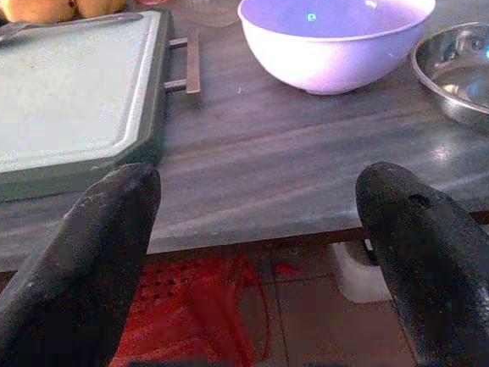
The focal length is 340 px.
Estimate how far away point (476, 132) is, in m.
0.224
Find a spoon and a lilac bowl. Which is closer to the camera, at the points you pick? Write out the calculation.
Spoon: at (9, 30), depth: about 37.3 cm
Lilac bowl: at (350, 25), depth: about 29.3 cm
Depths: 29.3 < 37.3
Closer to the camera: lilac bowl
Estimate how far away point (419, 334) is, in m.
0.070
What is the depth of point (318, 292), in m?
0.873
